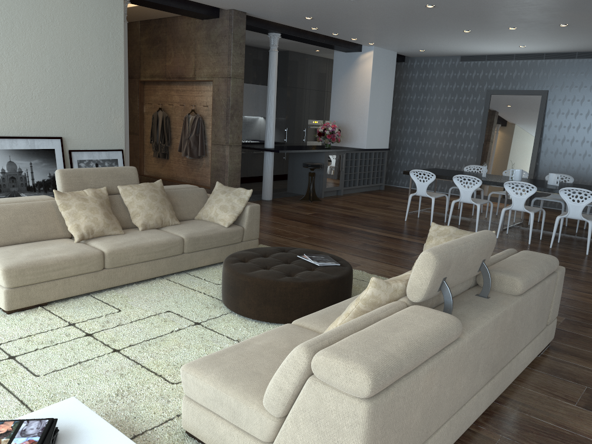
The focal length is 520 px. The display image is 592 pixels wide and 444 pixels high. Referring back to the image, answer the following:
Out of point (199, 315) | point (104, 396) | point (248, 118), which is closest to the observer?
point (104, 396)

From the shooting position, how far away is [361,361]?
5.88 ft

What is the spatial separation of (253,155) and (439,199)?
412 centimetres

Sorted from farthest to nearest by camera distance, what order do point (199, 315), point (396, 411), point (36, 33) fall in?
point (36, 33) → point (199, 315) → point (396, 411)

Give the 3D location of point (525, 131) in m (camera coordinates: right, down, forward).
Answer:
(4.60, -1.83, 10.49)

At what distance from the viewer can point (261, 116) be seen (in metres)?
12.2

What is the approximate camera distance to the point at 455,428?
7.92ft

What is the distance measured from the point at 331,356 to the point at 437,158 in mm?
10645

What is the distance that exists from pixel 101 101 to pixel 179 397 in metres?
4.58

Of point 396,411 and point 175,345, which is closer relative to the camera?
point 396,411

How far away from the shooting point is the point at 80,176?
4.69 meters

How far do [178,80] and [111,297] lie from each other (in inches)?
210

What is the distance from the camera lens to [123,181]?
16.4 ft

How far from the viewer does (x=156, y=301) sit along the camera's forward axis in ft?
13.5

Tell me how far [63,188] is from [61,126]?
1.74 metres

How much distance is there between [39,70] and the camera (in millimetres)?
5672

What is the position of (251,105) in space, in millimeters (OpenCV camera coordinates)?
(-1019, -2647, 11877)

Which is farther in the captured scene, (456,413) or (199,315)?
(199,315)

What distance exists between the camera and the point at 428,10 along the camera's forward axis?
6949 millimetres

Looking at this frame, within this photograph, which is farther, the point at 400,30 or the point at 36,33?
the point at 400,30

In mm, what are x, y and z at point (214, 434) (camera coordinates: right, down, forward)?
(-357, 929, 2280)

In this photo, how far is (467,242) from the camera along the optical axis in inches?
104

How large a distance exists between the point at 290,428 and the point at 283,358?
51cm
